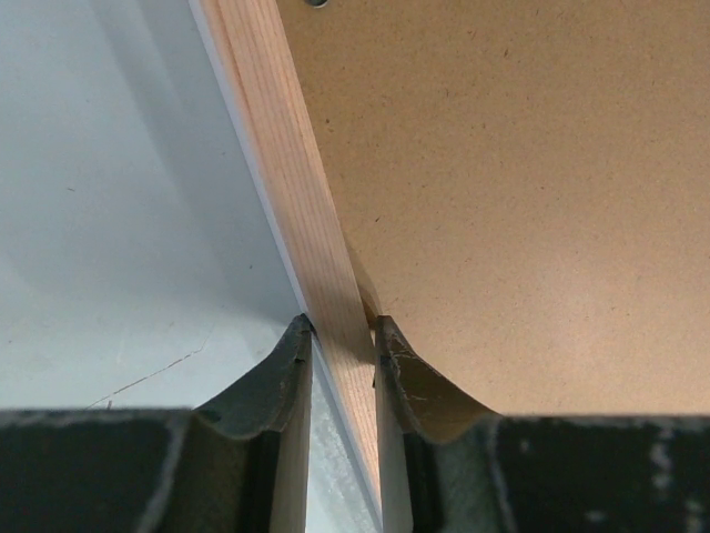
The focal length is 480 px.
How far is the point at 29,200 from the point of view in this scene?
0.363 ft

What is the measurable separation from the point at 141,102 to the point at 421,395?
91 mm

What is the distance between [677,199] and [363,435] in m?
0.15

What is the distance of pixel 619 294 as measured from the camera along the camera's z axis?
196 mm

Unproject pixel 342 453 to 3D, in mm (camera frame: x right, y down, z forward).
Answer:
(-5, 72, 184)

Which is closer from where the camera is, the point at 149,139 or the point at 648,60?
the point at 149,139

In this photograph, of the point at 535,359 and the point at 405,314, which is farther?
the point at 535,359

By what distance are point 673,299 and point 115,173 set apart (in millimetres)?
223

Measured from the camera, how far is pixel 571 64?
0.15 metres

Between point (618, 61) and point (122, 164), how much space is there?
151 mm

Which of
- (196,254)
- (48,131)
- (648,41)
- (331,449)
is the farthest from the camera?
(331,449)

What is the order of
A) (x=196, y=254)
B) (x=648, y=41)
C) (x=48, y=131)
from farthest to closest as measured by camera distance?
(x=648, y=41) → (x=196, y=254) → (x=48, y=131)

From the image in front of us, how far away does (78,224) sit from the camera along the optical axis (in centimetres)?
11.7

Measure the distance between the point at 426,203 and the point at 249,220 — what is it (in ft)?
0.18

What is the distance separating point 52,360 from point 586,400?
0.691 ft

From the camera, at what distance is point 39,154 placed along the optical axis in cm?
10.8

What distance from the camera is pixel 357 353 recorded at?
151 millimetres

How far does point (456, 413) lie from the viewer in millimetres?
75

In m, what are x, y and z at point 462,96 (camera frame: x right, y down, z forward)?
(0.031, -0.049, 0.137)

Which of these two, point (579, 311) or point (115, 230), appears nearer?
point (115, 230)

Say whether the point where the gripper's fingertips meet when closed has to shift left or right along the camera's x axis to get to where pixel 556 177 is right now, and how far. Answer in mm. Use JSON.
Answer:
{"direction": "right", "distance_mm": 70}

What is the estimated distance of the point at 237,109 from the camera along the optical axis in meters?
0.11

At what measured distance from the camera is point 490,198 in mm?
155

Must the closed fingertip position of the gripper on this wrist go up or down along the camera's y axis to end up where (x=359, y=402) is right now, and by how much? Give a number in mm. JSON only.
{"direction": "down", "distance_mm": 27}

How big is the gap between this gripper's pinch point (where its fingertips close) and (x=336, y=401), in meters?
0.03

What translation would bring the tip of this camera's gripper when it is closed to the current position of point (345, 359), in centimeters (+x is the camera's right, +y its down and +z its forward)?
(-0.1, 1.0, 0.1)

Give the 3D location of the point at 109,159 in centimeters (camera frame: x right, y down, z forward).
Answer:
(-5.9, -2.6, 11.4)
